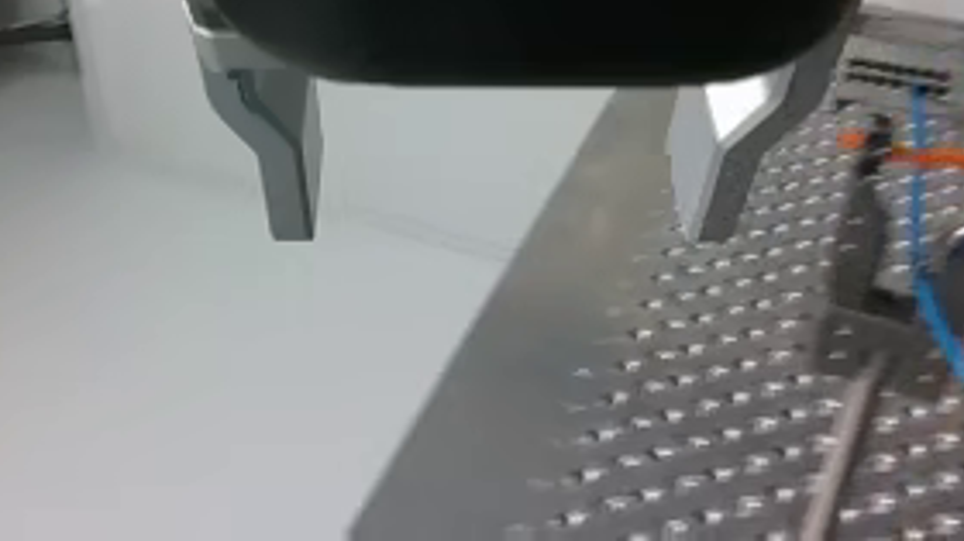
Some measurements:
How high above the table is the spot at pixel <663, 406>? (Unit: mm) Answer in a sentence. Measured up from the table, the spot at pixel <663, 406> is at 0 millimetres.
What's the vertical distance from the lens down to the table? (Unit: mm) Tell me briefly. The camera is 267 millimetres above the table.
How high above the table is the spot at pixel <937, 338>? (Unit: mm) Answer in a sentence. Measured up from the table, the spot at pixel <937, 338> is at 118 millimetres.
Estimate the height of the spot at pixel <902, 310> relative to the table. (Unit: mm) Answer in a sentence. Measured up from the table, the spot at pixel <902, 310> is at 120 millimetres.
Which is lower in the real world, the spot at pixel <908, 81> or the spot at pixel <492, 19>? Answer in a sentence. Of the spot at pixel <908, 81> and the spot at pixel <492, 19>, the spot at pixel <908, 81> is lower.
